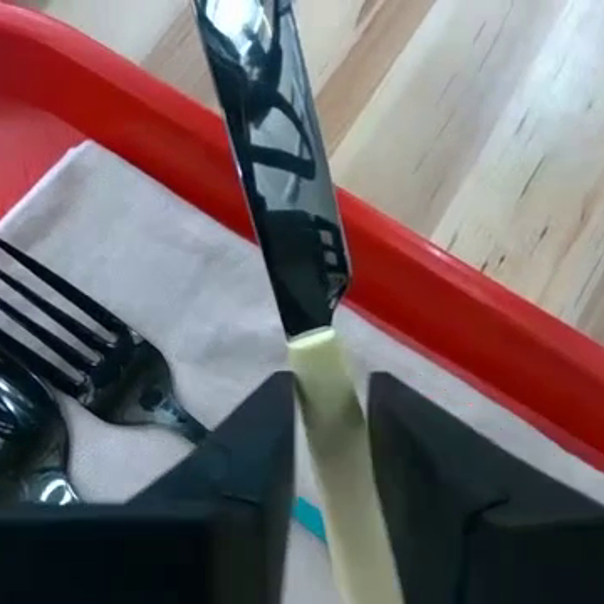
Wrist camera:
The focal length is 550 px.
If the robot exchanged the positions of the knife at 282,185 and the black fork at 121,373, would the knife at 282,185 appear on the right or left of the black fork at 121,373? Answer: Left
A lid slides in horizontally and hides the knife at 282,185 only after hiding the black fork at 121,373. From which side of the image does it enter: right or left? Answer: Left
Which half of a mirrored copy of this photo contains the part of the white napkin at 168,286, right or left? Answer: Right
